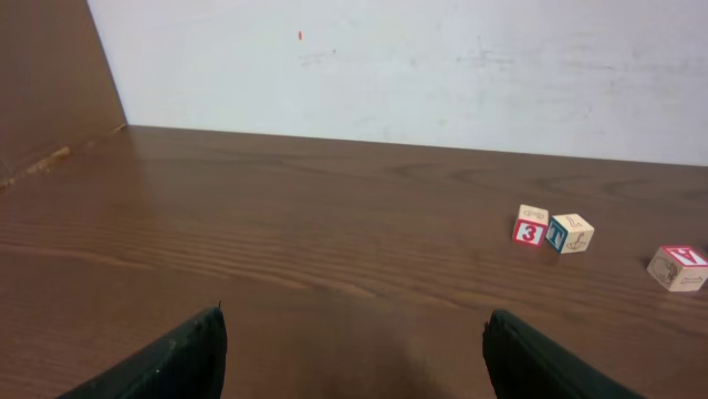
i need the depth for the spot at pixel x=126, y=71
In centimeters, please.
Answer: Around 60.1 centimeters.
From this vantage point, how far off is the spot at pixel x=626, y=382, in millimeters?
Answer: Roughly 256 millimeters from the viewpoint.
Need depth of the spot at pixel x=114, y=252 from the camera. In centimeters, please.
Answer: Estimated at 37.3 centimeters.
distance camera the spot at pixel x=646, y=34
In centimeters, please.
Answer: 46.6 centimeters or so.
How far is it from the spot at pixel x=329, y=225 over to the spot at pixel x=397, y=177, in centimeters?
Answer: That's roughly 14.5 centimeters.
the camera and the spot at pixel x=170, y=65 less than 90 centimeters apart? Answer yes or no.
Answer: yes
